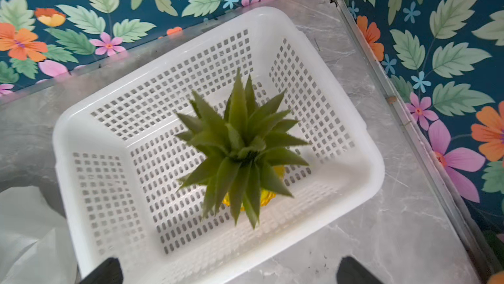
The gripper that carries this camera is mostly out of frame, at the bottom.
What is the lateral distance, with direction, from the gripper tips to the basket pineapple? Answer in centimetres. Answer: Right: 1.3 centimeters
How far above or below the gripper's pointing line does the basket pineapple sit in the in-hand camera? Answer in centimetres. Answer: Up: 1.1 centimeters
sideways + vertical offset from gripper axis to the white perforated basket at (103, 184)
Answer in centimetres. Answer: Left: 17.5 centimeters and down: 10.2 centimeters
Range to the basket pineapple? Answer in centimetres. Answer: Approx. 16.4 centimeters
